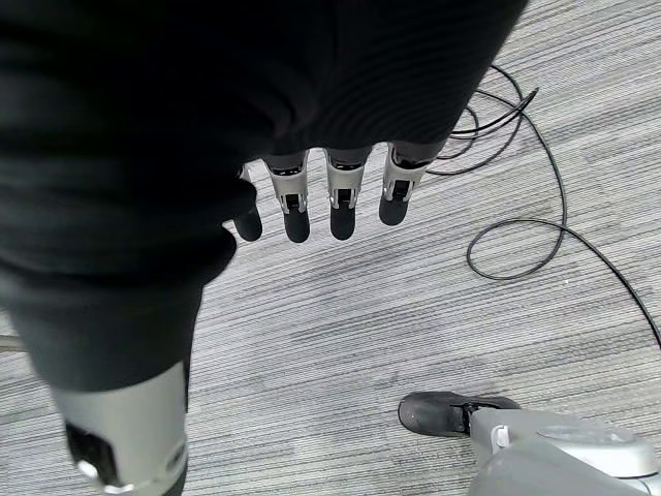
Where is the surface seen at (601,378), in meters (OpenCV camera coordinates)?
(0.471, 0.188, 0.531)

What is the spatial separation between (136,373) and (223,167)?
43 mm

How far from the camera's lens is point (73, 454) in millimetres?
71

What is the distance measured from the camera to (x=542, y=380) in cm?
55.4

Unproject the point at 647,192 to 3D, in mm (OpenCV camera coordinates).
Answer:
(568, -122, 548)

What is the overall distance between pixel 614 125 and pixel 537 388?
492 millimetres

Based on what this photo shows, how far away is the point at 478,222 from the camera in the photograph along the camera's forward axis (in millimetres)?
627

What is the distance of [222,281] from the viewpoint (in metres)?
0.80

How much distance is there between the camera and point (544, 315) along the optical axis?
569mm

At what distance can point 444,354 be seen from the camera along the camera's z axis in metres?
0.60

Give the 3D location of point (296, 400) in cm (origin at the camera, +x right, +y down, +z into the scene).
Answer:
(-3.8, 28.5, 68.1)

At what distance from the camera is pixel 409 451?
1.961 ft

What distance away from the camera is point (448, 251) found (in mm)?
634

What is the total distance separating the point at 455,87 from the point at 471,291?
1.977 ft

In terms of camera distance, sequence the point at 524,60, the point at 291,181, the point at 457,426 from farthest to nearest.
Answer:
1. the point at 524,60
2. the point at 457,426
3. the point at 291,181

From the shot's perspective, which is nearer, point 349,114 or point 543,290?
point 349,114

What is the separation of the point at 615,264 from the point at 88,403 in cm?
73.3

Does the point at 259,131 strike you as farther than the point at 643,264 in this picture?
No

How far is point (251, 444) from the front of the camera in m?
0.70

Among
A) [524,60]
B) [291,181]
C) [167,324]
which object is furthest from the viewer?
[524,60]

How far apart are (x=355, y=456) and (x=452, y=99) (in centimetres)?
68.5

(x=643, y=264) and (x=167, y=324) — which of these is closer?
(x=167, y=324)

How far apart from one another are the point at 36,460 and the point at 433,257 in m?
1.09
